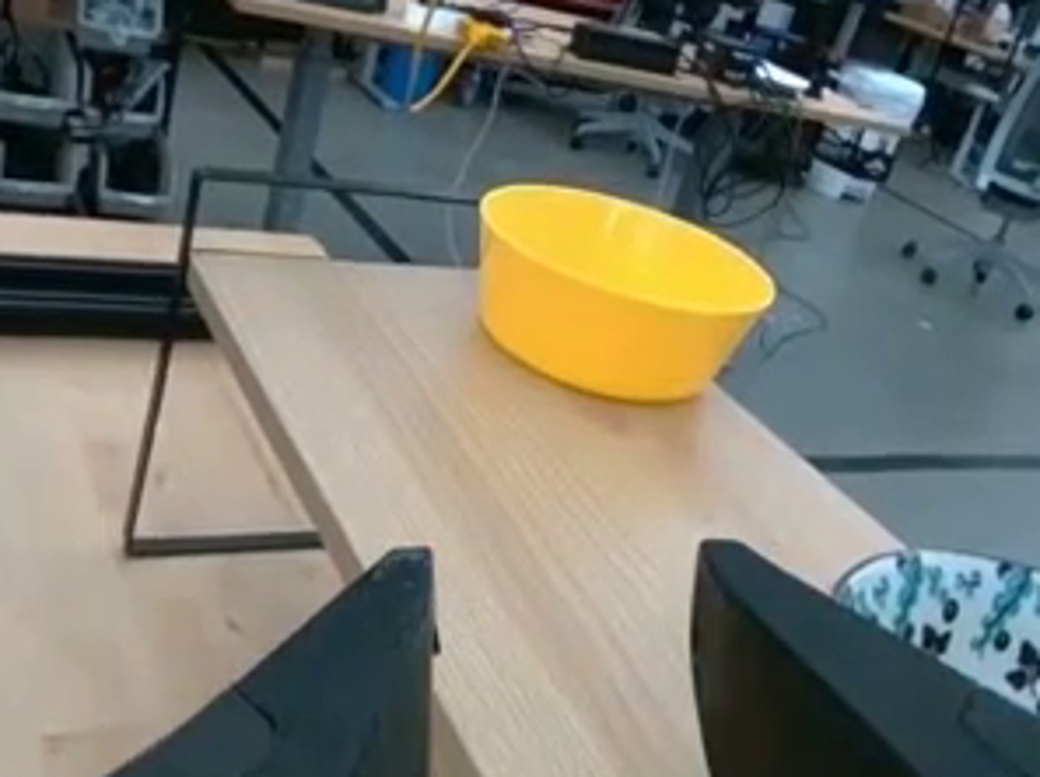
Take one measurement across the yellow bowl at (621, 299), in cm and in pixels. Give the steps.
True size ≈ 10.2 cm
Opposite edges: (482, 254), (741, 340)
Apparent size = √((741 - 482)² + (340 - 254)²) = 273 px
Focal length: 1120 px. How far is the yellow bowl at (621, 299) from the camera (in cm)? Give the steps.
Depth = focal length × true size / apparent size = 1120 × 10.2 / 273 = 41.8 cm
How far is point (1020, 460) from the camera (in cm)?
305.2
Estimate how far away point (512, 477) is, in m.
0.350
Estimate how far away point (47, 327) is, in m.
0.649
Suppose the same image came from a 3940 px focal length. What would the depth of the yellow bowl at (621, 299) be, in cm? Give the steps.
Depth = focal length × true size / apparent size = 3940 × 10.2 / 273 = 147.2 cm
